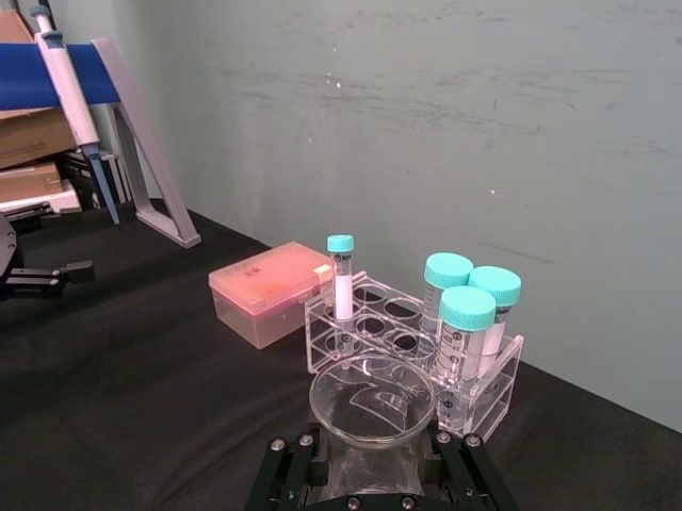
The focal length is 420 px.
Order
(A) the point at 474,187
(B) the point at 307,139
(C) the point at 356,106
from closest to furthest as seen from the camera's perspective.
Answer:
(A) the point at 474,187 → (C) the point at 356,106 → (B) the point at 307,139

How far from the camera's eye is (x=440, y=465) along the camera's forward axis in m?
0.130

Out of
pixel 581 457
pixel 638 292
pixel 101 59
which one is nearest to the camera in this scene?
pixel 581 457

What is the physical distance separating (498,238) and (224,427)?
51.1 centimetres

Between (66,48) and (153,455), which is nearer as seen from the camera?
(153,455)

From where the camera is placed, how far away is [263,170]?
1.026m

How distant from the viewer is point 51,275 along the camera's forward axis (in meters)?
0.337

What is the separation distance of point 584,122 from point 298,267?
0.409 meters

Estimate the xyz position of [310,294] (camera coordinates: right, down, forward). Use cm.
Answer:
(-3.0, 3.9, 42.7)

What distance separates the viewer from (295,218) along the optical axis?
3.318ft

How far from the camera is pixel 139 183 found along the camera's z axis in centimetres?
68.2

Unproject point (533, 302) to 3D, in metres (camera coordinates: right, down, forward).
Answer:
(0.308, 0.075, 0.668)

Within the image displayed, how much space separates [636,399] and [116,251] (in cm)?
78.8

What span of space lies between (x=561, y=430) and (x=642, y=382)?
0.386m

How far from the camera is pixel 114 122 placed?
589mm

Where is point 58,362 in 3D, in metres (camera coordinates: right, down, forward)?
(-0.272, 0.102, 0.400)

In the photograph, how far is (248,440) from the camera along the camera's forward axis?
31.9 centimetres

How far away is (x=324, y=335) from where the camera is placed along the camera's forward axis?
14.35 inches

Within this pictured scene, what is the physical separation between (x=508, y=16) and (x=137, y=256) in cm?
60.0

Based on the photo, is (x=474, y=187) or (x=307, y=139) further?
(x=307, y=139)

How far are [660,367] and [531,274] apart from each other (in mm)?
207

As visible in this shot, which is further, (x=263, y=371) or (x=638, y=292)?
(x=638, y=292)

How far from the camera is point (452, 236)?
728 mm
